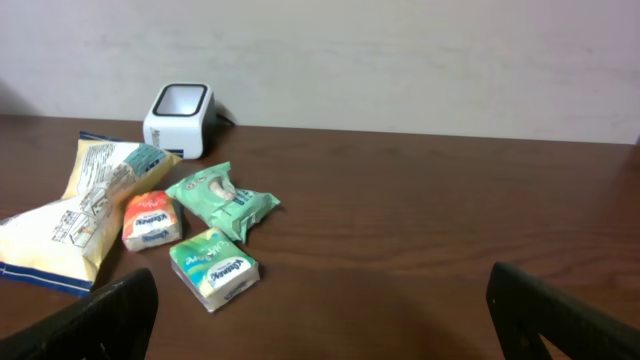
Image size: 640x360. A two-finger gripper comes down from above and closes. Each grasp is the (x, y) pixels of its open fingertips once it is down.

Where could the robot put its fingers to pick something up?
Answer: [[164, 278], [265, 271]]

